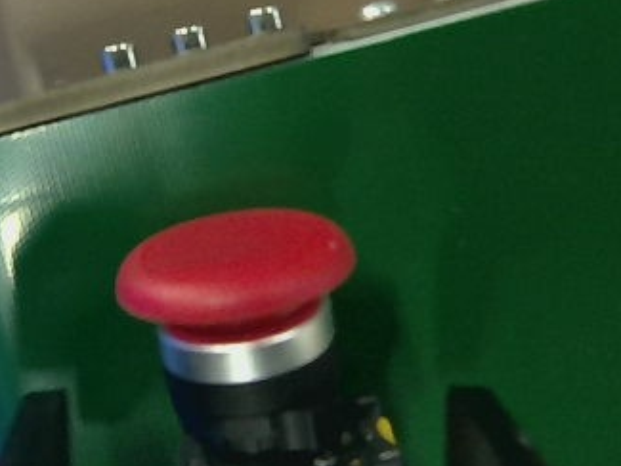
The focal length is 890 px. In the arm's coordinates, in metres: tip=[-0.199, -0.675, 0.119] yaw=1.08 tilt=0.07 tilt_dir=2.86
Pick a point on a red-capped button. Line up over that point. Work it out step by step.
Red-capped button: pixel (237, 272)
Spot straight below the gripper: (253, 431)
Gap right in the picture: about -0.002 m
Gap up in the picture: about 0.031 m
Picture right, in the arm's axes = (cos(yaw), sin(yaw)) = (cos(1.08), sin(1.08)) = (0.471, 0.882)
Picture up, in the arm's axes = (-sin(yaw), cos(yaw)) = (-0.882, 0.471)
Move = gap right * picture right + gap up * picture up = -0.002 * (0.471, 0.882) + 0.031 * (-0.882, 0.471) = (-0.028, 0.013) m
Goal = tip + move = (-0.199, -0.675) + (-0.028, 0.013) = (-0.227, -0.662) m
Length of the move = sqrt((-0.028)^2 + 0.013^2) = 0.031 m
Lined up already (within 0.02 m)? 0.031 >= 0.02, so no
